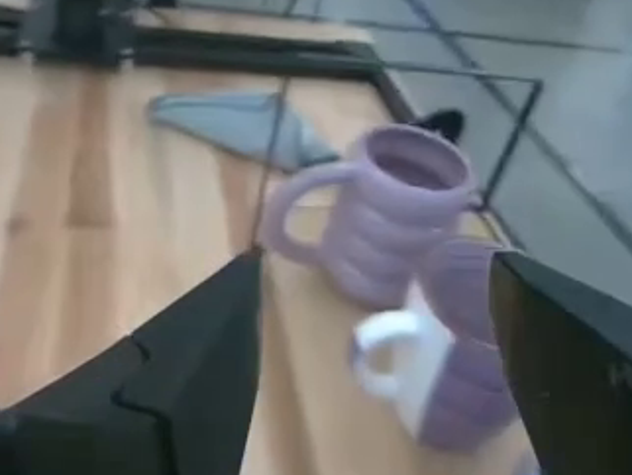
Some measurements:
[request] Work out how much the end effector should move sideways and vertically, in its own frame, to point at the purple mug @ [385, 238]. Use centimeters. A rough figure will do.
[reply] right by 3 centimeters; down by 13 centimeters
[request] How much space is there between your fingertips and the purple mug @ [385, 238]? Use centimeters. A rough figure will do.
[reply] 29 centimeters
